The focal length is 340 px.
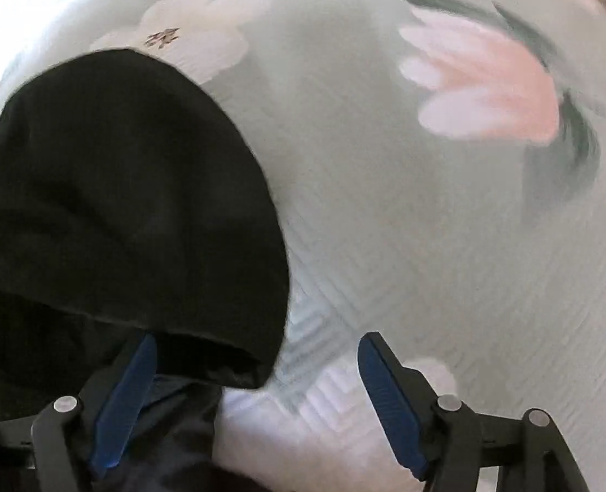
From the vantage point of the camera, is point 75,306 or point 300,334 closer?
point 75,306

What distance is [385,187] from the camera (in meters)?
0.176

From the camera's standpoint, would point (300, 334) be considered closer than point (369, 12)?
Yes

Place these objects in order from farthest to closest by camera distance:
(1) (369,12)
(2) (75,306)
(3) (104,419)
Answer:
(1) (369,12)
(2) (75,306)
(3) (104,419)

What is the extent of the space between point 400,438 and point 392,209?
0.396 feet

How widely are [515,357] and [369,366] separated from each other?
0.102 m

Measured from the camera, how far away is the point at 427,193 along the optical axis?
0.174 metres

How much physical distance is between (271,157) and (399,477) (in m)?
0.183

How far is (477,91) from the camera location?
196mm

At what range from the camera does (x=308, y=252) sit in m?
0.168

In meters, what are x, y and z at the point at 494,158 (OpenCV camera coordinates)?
(0.119, -0.053, 0.179)

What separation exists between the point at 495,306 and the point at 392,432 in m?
0.107

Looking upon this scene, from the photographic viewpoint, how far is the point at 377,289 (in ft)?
0.526

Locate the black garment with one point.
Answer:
(119, 190)

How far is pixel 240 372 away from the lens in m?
0.141

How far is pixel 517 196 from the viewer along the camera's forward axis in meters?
0.171

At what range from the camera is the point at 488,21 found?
0.734 feet

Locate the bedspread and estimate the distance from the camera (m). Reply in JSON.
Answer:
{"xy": [425, 239], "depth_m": 0.166}

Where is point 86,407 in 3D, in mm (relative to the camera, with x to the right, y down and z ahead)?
(-51, 39, 62)
